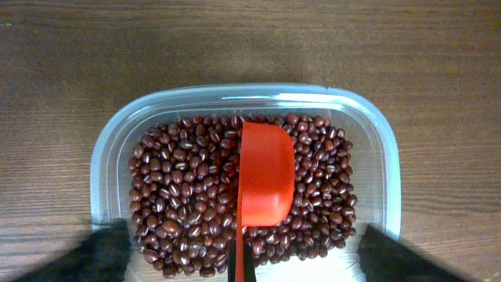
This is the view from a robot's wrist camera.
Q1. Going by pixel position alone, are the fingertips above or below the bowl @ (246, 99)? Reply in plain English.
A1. The fingertips appear below the bowl @ (246, 99) in the photo.

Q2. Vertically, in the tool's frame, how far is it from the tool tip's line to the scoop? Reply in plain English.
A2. According to the wrist camera, the scoop sits relative to the claw's center line at 0.008 metres up.

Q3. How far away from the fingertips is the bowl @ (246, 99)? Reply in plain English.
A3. Distance from the claw tips to the bowl is estimated at 0.068 metres.

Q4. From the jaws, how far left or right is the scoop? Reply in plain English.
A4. The left/right displacement of the scoop relative to the tool tip is 0.010 metres right.

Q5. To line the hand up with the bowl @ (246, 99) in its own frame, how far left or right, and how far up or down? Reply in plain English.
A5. The alignment correction needed for the bowl @ (246, 99) in the tool frame is 0.001 metres left and 0.036 metres up.

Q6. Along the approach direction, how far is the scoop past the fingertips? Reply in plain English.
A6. Measured along the approach axis, the fingertips are short of the scoop by 0.054 metres.

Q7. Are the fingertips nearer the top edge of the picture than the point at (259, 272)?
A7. Yes.

